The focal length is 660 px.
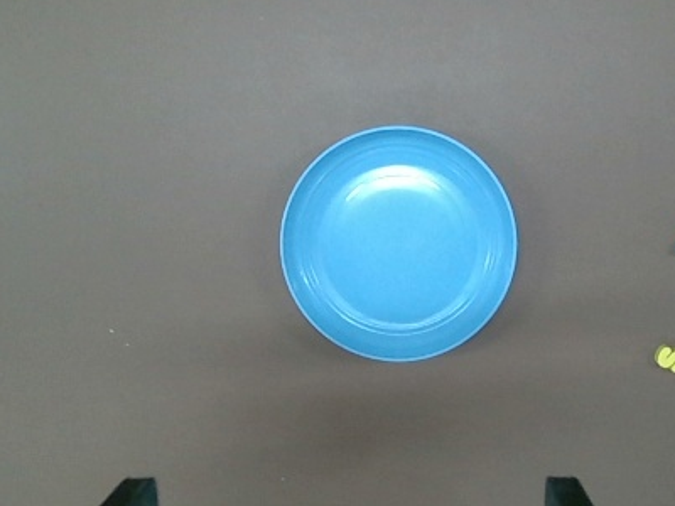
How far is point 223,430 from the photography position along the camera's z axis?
602 mm

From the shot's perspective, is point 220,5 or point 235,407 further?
point 235,407

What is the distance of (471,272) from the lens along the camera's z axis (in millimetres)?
557

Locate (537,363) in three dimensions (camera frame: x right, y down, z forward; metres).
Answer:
(0.178, 0.098, 0.569)

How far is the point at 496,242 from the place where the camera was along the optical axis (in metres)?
0.545

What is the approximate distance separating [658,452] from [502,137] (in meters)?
0.318

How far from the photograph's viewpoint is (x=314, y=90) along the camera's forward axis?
0.561m

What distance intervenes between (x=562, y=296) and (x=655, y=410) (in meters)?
0.136

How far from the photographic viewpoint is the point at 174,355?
59.8 cm

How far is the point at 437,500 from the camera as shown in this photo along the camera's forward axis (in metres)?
0.591

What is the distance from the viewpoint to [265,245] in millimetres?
580

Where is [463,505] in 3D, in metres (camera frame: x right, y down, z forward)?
(0.115, 0.230, 0.589)

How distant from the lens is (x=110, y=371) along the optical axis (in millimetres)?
605

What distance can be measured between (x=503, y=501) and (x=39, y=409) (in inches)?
16.89

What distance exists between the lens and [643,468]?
22.44 inches

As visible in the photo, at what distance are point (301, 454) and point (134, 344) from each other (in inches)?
7.04

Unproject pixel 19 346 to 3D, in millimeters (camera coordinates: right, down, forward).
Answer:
(-283, 84, 610)

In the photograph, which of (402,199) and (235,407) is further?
(235,407)

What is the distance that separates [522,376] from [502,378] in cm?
1.8

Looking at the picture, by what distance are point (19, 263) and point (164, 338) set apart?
0.471 ft
